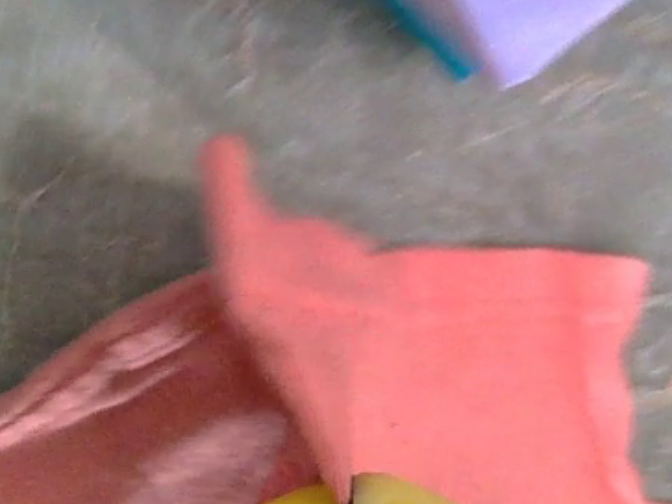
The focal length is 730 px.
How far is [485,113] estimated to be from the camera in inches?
7.51

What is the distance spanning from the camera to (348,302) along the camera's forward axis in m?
0.176

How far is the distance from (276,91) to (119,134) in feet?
0.115

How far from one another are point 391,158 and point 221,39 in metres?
0.051

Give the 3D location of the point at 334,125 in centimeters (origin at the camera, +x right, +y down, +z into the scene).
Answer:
(0.0, -2.9, 16.4)

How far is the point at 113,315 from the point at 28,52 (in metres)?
0.051

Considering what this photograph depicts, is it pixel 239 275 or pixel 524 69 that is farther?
pixel 239 275

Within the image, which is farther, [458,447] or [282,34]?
[458,447]

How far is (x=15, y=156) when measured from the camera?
12.6 cm

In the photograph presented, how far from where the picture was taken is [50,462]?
0.138 meters

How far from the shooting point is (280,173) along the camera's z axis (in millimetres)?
158

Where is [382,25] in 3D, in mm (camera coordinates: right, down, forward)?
(11, -52, 166)

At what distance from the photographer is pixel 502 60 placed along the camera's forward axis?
0.130 m

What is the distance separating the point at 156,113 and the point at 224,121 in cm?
1.5

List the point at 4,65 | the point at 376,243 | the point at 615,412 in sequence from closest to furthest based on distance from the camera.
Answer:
the point at 4,65
the point at 376,243
the point at 615,412

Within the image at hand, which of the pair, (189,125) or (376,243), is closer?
(189,125)

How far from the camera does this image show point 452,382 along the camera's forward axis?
20.3 cm

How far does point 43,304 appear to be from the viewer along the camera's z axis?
0.134 m

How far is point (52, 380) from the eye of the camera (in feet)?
0.446

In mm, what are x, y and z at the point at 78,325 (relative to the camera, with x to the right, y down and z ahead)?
(-49, 14, 139)

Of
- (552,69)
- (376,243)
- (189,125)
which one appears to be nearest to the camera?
(189,125)

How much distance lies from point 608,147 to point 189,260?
0.142 meters

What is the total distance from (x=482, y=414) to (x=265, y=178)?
102 millimetres
